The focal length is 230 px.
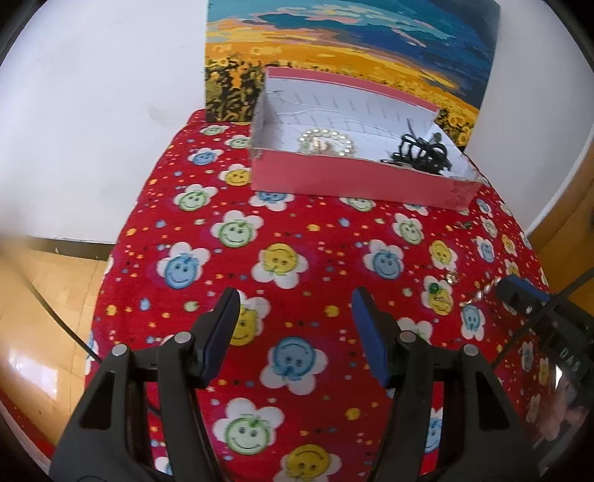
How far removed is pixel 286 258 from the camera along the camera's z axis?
170mm

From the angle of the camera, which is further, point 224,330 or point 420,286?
point 420,286

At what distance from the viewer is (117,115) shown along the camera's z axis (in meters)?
0.301

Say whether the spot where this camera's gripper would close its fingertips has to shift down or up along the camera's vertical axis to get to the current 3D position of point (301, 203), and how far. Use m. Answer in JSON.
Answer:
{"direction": "up", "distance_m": 0.066}

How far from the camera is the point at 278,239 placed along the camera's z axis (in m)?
0.180

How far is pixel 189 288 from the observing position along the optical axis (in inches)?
5.72

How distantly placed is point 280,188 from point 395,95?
23.7 centimetres

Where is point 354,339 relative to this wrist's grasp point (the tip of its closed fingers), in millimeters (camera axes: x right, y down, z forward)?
(41, 33, 7)

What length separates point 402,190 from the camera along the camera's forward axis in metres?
0.209

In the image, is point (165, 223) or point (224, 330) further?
point (165, 223)

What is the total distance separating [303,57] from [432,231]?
0.280 metres

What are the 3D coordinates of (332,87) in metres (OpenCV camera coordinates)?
(0.054, -0.207, 0.263)

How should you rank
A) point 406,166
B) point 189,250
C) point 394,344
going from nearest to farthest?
point 394,344, point 189,250, point 406,166

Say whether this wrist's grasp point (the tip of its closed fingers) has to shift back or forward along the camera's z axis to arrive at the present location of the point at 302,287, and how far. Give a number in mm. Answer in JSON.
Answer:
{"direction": "forward", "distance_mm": 27}

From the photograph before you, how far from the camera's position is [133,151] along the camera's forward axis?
370 mm

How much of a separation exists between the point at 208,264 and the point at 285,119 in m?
0.250

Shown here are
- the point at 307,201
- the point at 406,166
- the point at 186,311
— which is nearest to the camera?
the point at 186,311

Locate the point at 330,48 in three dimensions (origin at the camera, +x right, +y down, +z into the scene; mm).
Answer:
(51, -263, 233)

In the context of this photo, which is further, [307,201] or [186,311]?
[307,201]

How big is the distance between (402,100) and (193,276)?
1.156 ft

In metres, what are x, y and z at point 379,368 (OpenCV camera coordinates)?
(0.030, 0.047, 0.067)

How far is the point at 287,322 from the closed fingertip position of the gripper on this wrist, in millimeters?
24

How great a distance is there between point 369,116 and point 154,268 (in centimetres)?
34.3

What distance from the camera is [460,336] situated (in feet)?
0.452

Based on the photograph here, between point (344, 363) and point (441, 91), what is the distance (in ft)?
1.376

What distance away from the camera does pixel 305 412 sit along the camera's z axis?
105mm

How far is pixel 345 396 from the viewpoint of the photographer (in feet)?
0.368
